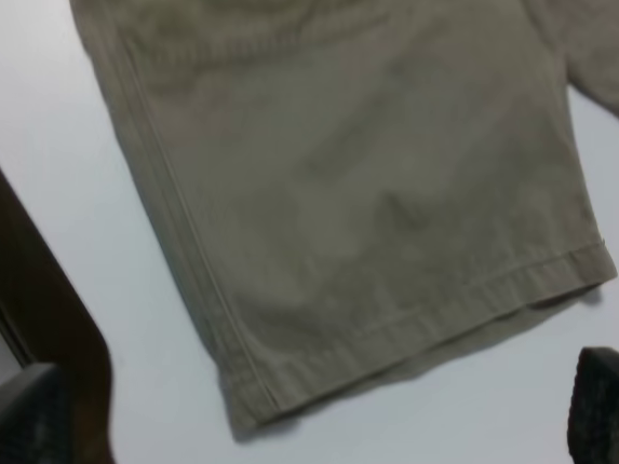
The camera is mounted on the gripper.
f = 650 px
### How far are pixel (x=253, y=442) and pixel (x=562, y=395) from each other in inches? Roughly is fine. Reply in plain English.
It's about 7 inches.

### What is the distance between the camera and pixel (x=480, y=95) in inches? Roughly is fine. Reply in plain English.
Roughly 14 inches.

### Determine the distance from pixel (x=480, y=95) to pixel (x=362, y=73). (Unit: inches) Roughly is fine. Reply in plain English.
Roughly 3 inches in a straight line.

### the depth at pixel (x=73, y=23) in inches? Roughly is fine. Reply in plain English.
13 inches from the camera.

